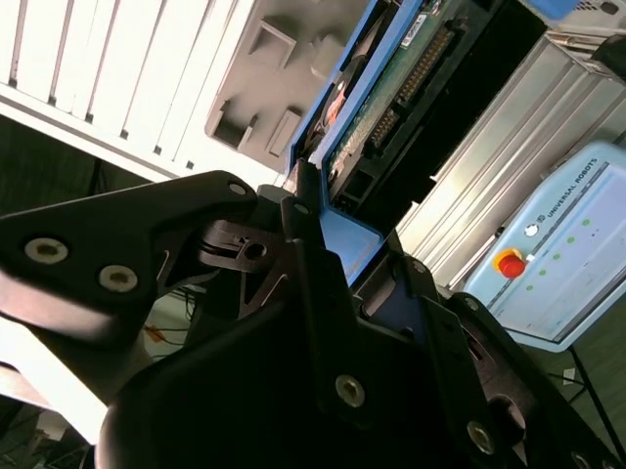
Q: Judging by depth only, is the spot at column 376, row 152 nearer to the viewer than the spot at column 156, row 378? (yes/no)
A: no
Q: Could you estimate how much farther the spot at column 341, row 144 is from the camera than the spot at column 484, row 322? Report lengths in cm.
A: about 3.7cm
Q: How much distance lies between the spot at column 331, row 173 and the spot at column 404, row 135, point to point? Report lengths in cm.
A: about 3.5cm
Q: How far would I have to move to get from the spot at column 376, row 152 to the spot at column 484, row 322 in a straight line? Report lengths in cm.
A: about 6.3cm
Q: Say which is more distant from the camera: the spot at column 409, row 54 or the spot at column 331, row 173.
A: the spot at column 331, row 173
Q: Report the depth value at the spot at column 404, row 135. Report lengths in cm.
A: about 12.4cm
